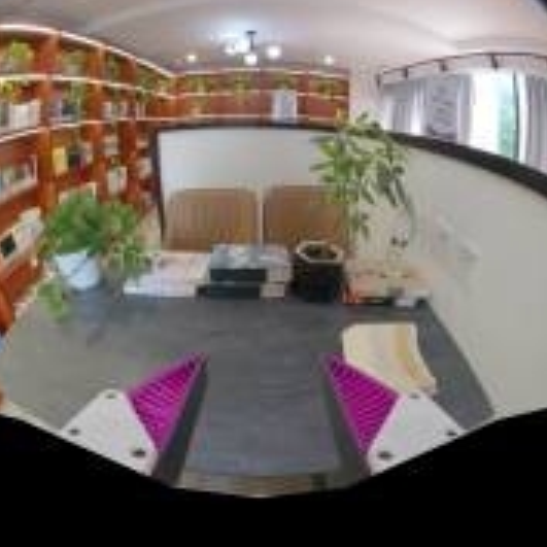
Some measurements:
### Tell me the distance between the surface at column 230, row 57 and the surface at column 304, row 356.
Roughly 4.54 m

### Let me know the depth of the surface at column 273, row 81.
Roughly 3.88 m

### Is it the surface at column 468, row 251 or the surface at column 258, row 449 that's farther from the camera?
The surface at column 468, row 251

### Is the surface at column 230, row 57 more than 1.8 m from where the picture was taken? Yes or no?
Yes

